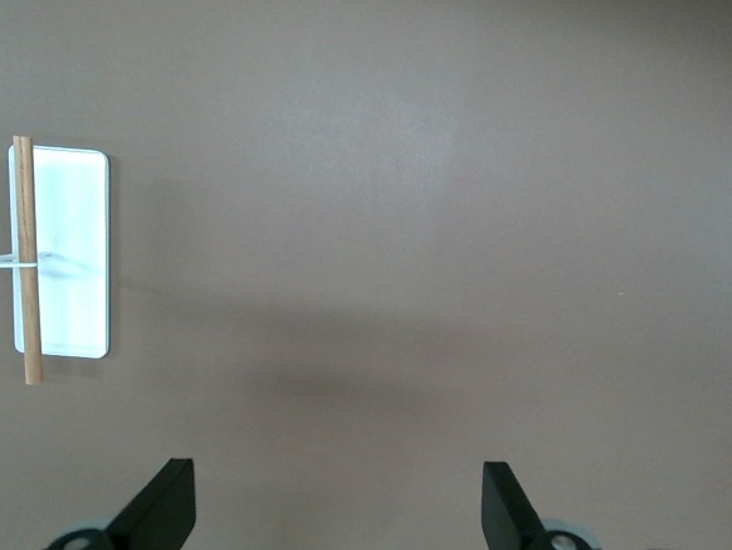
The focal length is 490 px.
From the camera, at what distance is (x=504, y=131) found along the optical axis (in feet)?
1.77

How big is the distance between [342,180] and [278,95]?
0.377 feet

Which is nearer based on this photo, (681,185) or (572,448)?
(681,185)

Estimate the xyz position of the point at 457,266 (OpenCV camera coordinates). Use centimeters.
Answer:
(10.5, -1.0, 56.1)

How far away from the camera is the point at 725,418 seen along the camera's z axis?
583 millimetres

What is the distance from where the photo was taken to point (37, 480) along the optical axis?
59.9cm

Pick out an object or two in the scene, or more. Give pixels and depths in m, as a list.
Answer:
- rack [61, 256]: 0.555 m

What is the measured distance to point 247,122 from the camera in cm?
54.0

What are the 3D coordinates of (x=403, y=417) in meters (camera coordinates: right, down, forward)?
(0.045, 0.172, 0.586)

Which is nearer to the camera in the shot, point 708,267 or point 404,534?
point 708,267

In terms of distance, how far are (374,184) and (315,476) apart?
1.184ft

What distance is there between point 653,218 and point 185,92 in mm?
543

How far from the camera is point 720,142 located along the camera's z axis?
539 mm

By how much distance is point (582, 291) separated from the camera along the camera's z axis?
1.848ft

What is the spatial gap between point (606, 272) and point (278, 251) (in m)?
0.38

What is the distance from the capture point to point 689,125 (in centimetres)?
53.6

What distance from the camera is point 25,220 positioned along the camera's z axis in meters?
0.46

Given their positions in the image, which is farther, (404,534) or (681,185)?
(404,534)
